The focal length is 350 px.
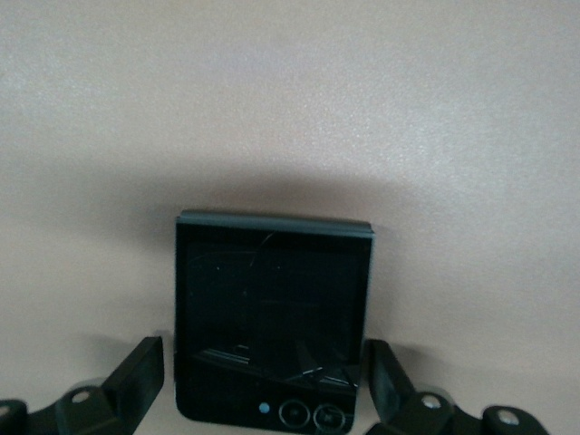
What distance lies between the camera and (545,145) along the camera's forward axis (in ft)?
0.418

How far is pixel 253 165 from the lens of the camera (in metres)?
0.137

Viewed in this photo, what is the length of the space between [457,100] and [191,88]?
0.329ft

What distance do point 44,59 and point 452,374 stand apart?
207 millimetres

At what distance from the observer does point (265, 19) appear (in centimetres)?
13.0

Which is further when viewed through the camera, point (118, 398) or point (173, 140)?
point (173, 140)

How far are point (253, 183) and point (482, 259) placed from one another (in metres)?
0.093

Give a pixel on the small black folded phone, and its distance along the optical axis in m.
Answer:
(273, 299), 0.129 m

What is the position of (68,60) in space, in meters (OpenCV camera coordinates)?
(-0.089, -0.063, 0.138)

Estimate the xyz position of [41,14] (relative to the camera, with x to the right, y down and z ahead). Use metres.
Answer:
(-0.099, -0.080, 0.137)

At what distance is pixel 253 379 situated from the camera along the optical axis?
134mm

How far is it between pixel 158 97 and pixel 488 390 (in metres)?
0.176

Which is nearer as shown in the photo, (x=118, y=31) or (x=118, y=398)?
(x=118, y=398)

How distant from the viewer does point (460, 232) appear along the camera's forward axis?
0.134 metres

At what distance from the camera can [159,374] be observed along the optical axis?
0.148 metres

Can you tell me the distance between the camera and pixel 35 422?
0.101 m

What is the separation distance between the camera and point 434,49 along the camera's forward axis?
127 millimetres
